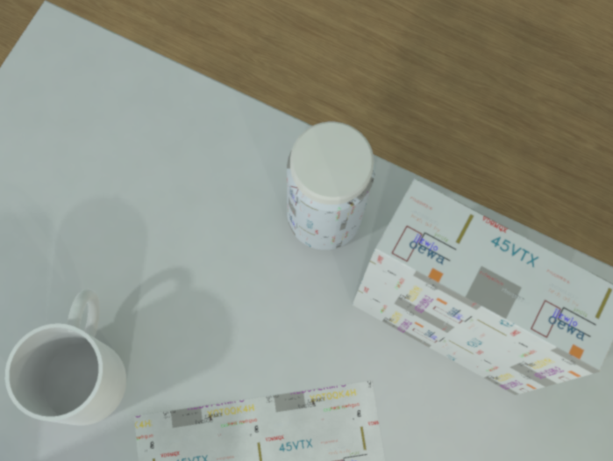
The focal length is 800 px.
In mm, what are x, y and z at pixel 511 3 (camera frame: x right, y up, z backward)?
(385, 426, -1503)

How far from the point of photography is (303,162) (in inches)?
23.95

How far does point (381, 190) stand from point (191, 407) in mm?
264

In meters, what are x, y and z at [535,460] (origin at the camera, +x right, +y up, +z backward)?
(0.200, -0.200, -0.693)

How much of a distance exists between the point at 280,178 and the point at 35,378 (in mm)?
280

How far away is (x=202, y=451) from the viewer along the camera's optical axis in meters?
0.690

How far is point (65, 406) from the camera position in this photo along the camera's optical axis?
69.4cm

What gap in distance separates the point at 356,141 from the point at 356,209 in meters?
0.057

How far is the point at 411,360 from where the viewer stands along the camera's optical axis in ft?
2.346

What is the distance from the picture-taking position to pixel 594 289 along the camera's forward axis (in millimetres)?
528

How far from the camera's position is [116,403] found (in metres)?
0.688

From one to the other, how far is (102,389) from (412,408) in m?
0.267

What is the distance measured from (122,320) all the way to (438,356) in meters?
0.286

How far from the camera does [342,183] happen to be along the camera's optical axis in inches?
23.78

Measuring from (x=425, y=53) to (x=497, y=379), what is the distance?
35.65 inches

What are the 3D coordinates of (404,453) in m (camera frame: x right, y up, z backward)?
(0.085, -0.194, -0.693)

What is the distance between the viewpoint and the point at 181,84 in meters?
0.784

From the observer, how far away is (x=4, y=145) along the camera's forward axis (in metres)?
0.763
